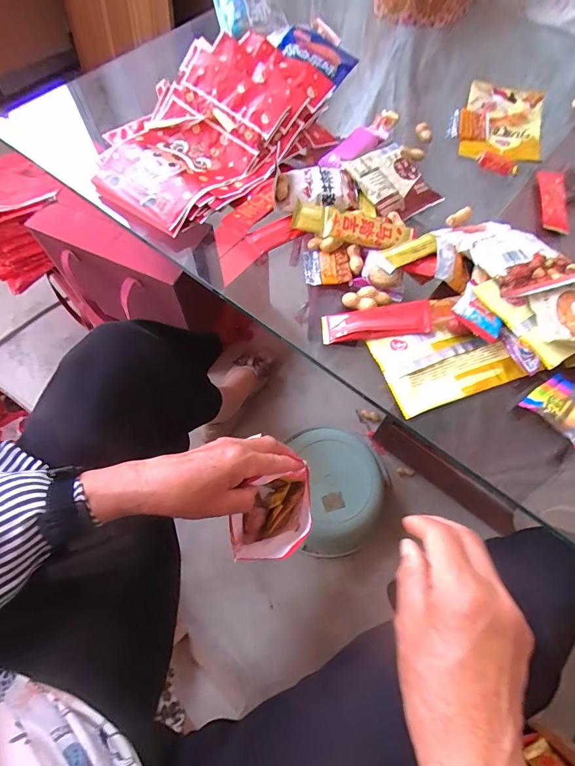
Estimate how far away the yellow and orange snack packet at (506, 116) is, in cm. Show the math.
Endpoints: (458, 121), (541, 121)
Physical size ≈ 11.3 cm
Size in the image = 541 - 458 = 83 px
Focal length ≈ 390 px
Depth = focal length · physical size / size in the image = 390 · 11.3 / 83 = 53.1 cm
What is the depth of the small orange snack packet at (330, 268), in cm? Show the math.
Endpoints: (303, 267), (350, 267)
Physical size ≈ 5.1 cm
Size in the image = 350 - 303 = 47 px
Depth = focal length · physical size / size in the image = 390 · 5.1 / 47 = 42.3 cm
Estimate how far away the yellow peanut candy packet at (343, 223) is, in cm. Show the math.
Endpoints: (292, 216), (410, 237)
Physical size ≈ 12.8 cm
Size in the image = √((410 - 292)² + (237 - 216)²) = 120 px
Depth = focal length · physical size / size in the image = 390 · 12.8 / 120 = 41.6 cm
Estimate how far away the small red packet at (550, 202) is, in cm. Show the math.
Endpoints: (550, 171), (557, 233)
Physical size ≈ 7.5 cm
Size in the image = √((557 - 550)² + (233 - 171)²) = 62 px
Depth = focal length · physical size / size in the image = 390 · 7.5 / 62 = 47.2 cm
